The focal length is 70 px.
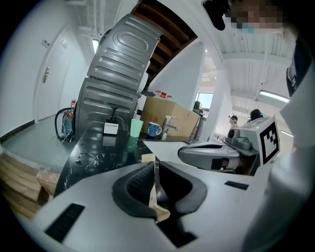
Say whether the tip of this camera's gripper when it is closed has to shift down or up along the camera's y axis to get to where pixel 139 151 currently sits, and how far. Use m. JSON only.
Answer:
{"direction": "down", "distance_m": 0.047}

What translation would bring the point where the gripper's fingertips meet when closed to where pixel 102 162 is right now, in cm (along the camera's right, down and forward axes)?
(-15.2, 4.3, 4.6)

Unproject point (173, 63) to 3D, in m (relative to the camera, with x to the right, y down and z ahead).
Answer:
(0.391, -1.475, 1.431)

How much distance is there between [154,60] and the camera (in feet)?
4.692

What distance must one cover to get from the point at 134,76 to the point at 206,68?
253.2 cm

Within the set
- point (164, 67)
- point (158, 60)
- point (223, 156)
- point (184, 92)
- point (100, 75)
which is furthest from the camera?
point (164, 67)

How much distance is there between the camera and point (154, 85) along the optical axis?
1975 mm

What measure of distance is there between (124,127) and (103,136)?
417 mm

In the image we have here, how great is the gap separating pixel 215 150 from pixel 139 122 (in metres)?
0.363

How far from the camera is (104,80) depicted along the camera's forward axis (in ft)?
1.502

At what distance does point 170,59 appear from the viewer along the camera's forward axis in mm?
1356

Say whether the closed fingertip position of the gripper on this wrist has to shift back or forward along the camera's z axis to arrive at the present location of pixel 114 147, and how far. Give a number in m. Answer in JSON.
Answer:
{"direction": "forward", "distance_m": 0.136}

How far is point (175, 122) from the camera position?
2.204 ft

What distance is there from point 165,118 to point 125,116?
37.6cm

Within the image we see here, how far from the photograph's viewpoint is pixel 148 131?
0.462m

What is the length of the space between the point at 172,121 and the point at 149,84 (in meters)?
1.979

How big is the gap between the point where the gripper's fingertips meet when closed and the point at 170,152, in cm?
27.7

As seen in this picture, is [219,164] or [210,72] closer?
[219,164]

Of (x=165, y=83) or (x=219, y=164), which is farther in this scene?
(x=165, y=83)

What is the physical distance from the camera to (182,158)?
12.0 centimetres

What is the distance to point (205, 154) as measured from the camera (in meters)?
0.097

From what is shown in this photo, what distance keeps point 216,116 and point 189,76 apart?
1.032 m

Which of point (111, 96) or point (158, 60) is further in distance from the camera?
point (158, 60)

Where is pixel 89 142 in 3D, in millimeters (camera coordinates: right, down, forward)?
(-239, 58, 203)

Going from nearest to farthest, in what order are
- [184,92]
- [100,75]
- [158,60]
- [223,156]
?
[223,156]
[100,75]
[184,92]
[158,60]

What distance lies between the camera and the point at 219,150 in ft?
0.312

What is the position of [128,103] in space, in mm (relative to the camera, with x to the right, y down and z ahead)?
(-265, -198, 633)
